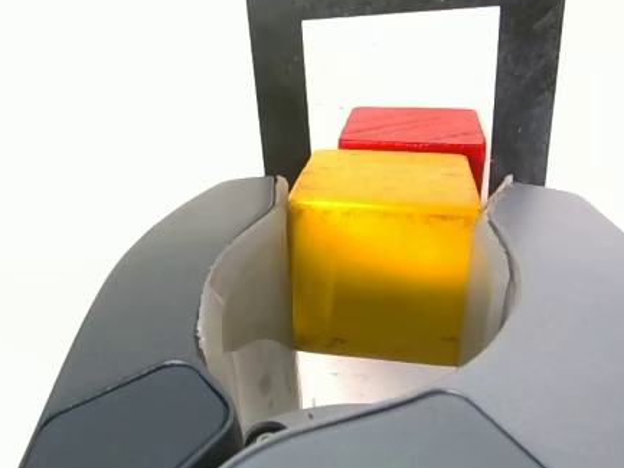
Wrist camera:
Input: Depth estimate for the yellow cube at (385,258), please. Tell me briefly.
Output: It's roughly 11.1 centimeters from the lens.
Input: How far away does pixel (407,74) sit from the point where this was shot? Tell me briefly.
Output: 18.4 centimeters, roughly.
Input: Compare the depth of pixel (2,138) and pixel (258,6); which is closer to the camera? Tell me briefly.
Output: Pixel (258,6) is in front.
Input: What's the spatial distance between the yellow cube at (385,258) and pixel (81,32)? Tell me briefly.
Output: They're about 15.1 centimeters apart.
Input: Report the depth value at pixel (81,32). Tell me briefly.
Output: 19.7 centimeters.
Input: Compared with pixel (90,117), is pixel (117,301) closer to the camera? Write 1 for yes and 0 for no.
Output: 1
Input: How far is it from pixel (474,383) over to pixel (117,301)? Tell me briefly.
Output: Roughly 5.3 centimeters in a straight line.
